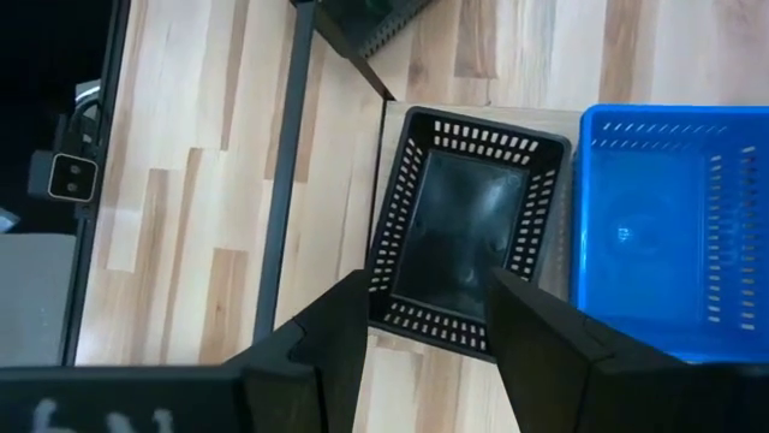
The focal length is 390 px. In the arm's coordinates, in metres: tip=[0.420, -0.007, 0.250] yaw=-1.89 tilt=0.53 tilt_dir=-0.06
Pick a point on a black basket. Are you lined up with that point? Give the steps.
Black basket: pixel (463, 235)
Spot straight below the gripper: (438, 280)
Error right in the image ≈ 0.020 m
Error up in the image ≈ 0.037 m
Image right, in the arm's axes = (cos(yaw), sin(yaw)) = (cos(-1.89), sin(-1.89)) = (-0.314, -0.949)
Image up, in the arm's axes = (-sin(yaw), cos(yaw)) = (0.949, -0.314)
Move = error right × image right + error up × image up = 0.020 × (-0.314, -0.949) + 0.037 × (0.949, -0.314) = (0.029, -0.031) m
New position = tip + move = (0.420, -0.007) + (0.029, -0.031) = (0.449, -0.038) m
Length of the move = √(0.029² + (-0.031)²) = 0.042 m
Lined up (within 0.02 m)? 0.042 ≥ 0.02, so no
